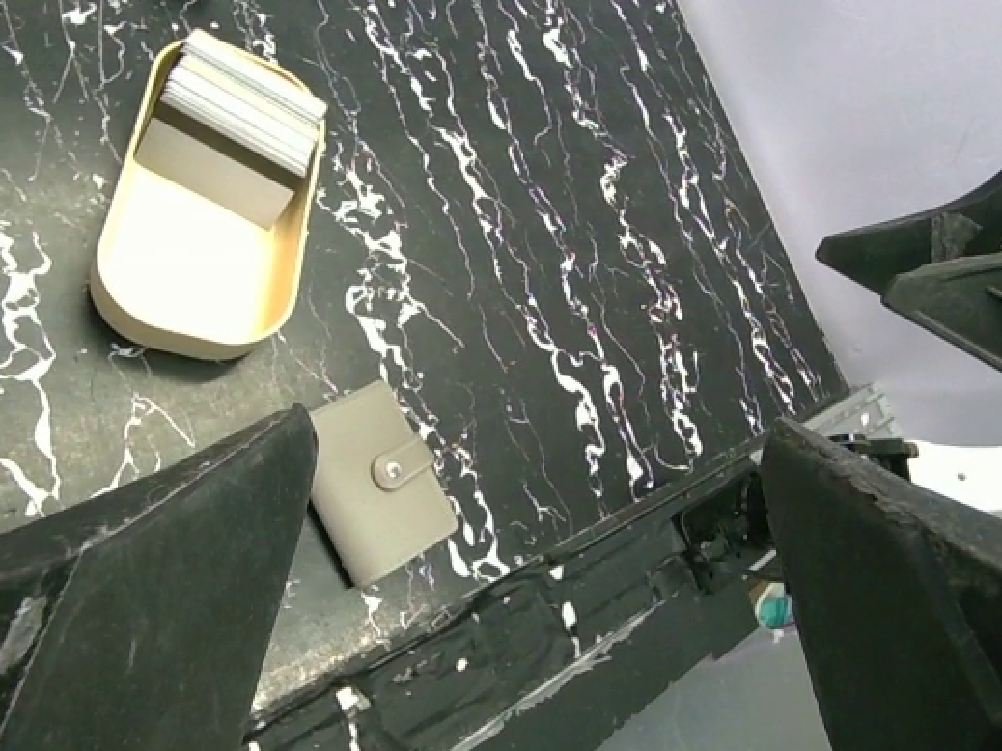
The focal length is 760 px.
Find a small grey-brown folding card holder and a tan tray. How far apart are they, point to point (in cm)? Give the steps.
Small grey-brown folding card holder: at (379, 499), depth ≈ 44.6 cm
Tan tray: at (192, 278), depth ≈ 43.5 cm
Offset in the image plane ≈ 16.7 cm
Depth offset = 44.6 − 43.5 = 1.1 cm
Straight-line distance = √(offset in the image plane² + depth offset²) = √(16.7² + 1.1²) = 16.7 cm
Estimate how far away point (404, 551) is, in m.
0.444
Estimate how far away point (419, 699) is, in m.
0.445
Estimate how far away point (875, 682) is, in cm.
9.6
